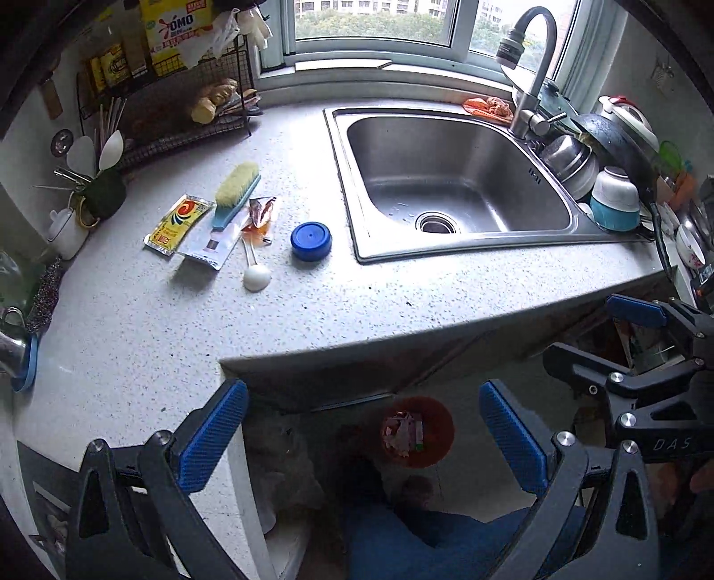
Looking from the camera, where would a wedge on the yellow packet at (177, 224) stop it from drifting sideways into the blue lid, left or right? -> right
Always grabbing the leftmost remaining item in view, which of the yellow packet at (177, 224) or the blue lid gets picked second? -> the blue lid
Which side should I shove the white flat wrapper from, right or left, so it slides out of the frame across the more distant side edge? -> left
